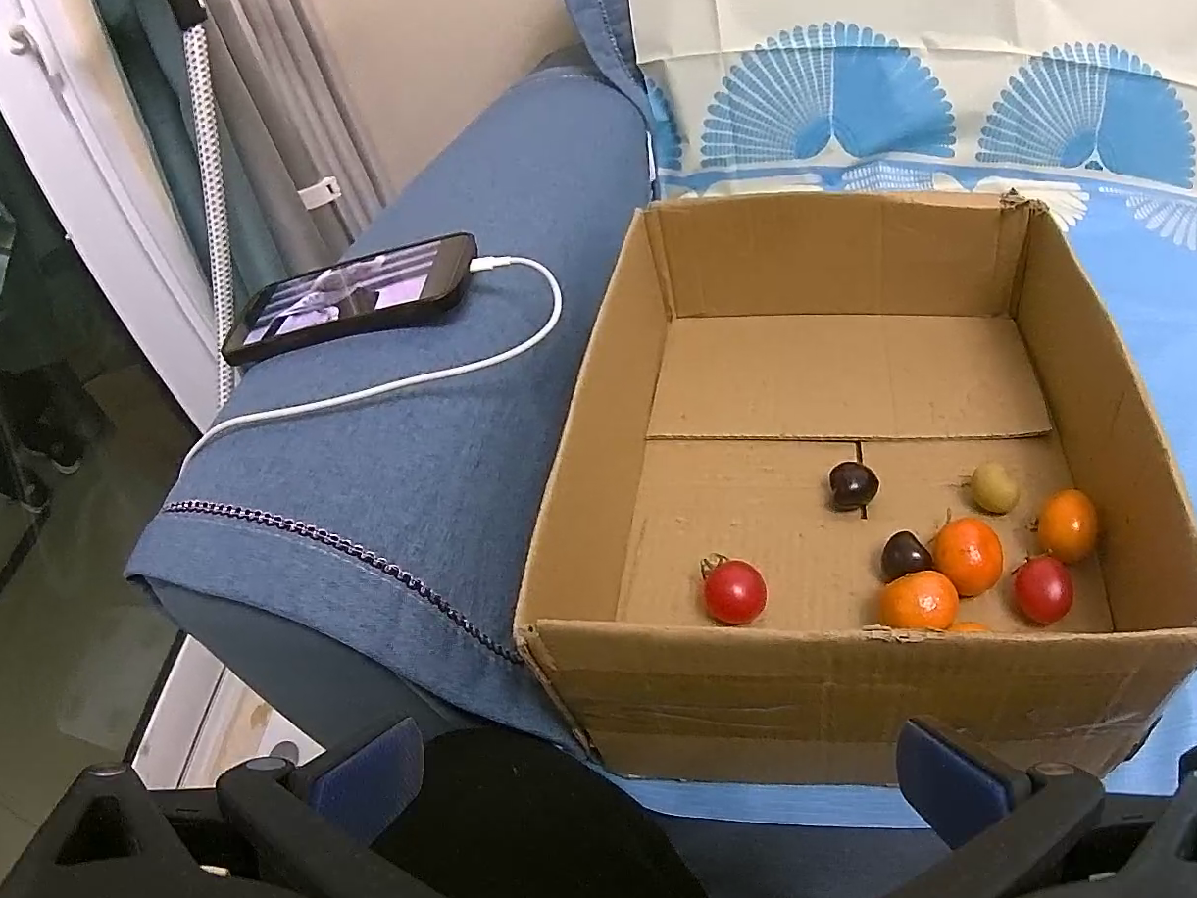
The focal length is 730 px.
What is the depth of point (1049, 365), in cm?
42.2
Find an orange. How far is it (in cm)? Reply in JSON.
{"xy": [921, 600], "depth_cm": 32.6}
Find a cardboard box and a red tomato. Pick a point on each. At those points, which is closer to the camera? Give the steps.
Cardboard box: pixel (773, 339), depth: about 50.8 cm
Red tomato: pixel (730, 586), depth: about 35.9 cm
Compare the depths: 35.9 < 50.8
Closer to the camera: red tomato
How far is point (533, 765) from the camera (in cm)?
32.0
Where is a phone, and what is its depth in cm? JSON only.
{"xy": [398, 285], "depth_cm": 37.3}
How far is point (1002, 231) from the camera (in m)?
0.43
